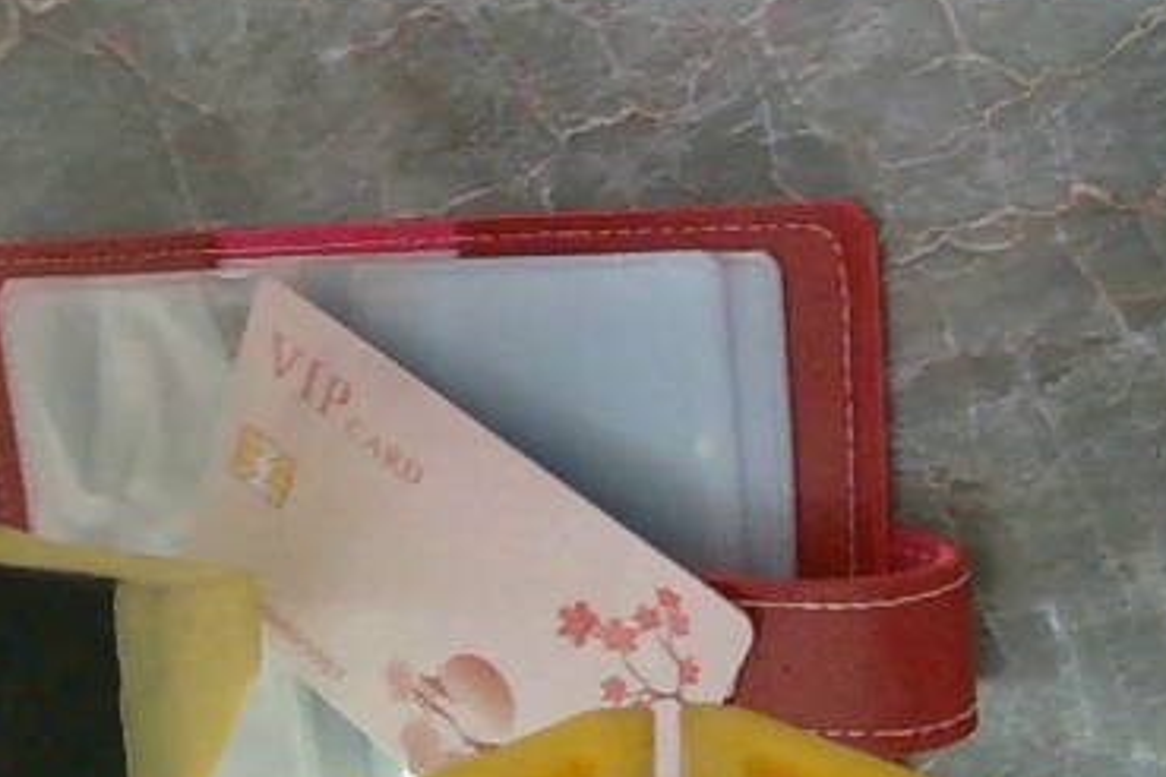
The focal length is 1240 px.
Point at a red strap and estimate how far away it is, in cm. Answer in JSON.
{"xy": [857, 661], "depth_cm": 14.1}
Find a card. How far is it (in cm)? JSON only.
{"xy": [466, 604], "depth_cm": 16.4}
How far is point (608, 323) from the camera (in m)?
0.159
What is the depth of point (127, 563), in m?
0.152
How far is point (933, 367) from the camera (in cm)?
15.2
